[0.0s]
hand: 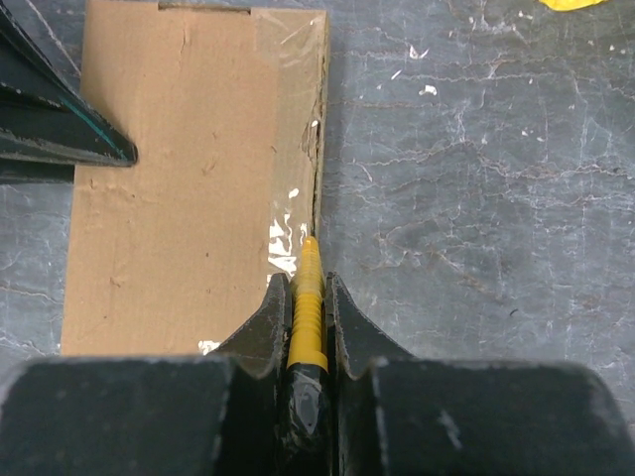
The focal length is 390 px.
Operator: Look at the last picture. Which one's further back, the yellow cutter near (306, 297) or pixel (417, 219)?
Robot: pixel (417, 219)
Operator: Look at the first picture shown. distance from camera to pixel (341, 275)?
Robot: 23.6 centimetres
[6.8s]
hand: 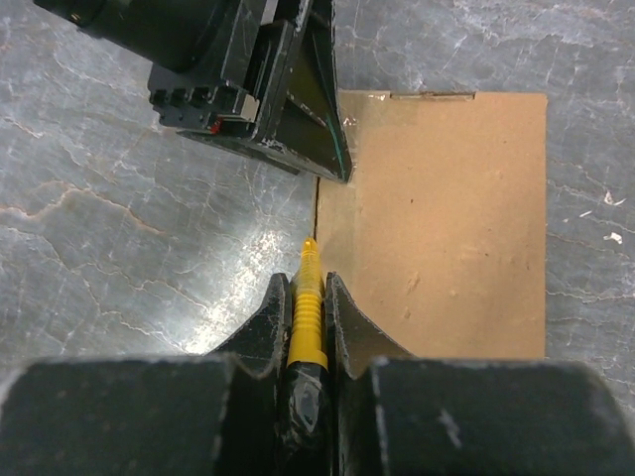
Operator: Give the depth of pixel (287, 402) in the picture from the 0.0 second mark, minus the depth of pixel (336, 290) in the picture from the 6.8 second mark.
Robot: -4.6 centimetres
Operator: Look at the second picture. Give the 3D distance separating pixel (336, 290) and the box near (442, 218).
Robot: 12.0 centimetres
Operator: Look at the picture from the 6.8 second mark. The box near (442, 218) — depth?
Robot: 22.2 centimetres
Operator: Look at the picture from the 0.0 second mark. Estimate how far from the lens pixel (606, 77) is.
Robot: 24.0 centimetres
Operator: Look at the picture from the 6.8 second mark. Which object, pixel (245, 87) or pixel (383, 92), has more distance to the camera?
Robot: pixel (383, 92)
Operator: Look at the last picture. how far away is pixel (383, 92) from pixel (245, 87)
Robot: 10.6 centimetres
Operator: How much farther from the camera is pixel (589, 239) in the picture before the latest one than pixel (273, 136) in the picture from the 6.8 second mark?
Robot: 7.7 centimetres
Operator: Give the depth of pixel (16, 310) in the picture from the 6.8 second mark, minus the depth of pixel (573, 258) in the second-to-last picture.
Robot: 3.6 centimetres
